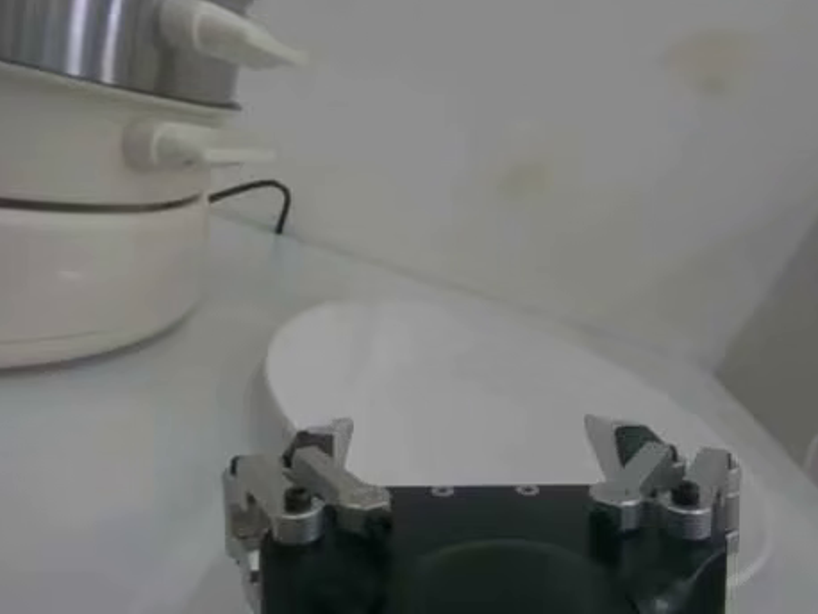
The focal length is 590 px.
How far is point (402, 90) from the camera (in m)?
0.646
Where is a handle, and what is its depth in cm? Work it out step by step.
Location: (202, 29)
Endpoints: (224, 59), (238, 15)
Apparent size = sqrt((238 - 224)^2 + (59 - 15)^2) = 46 px
Actual size: about 2.2 cm
Depth = focal length * actual size / apparent size = 590 * 2.2 / 46 = 28.2 cm
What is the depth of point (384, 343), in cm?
44.1
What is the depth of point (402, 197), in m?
0.674
